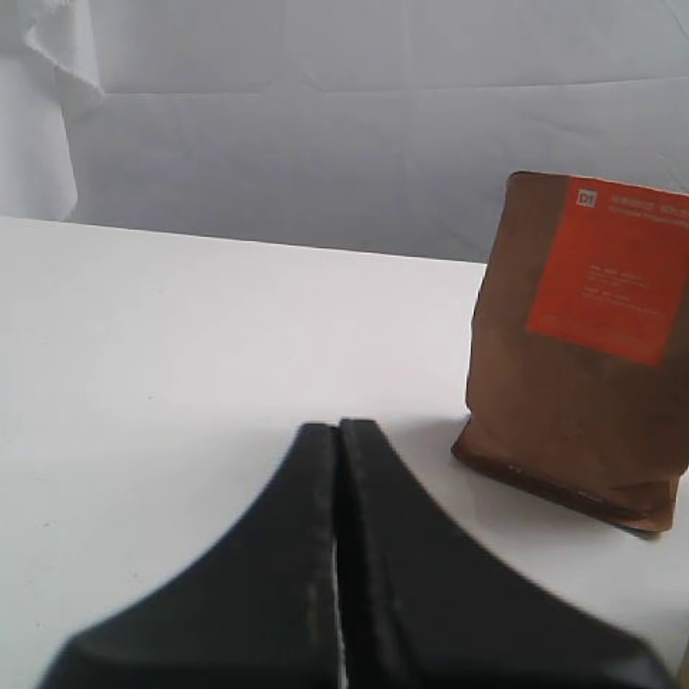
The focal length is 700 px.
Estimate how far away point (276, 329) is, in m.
0.547
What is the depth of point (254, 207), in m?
0.873
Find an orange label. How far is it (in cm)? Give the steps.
Position in the image: (607, 345)
Opposite edges: (592, 347), (643, 188)
Apparent size = sqrt((643 - 592)^2 + (347 - 188)^2) = 167 px
Real size ≈ 7.9 cm
Depth = focal length * real size / apparent size = 700 * 7.9 / 167 = 33.1 cm
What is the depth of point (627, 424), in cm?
35.7
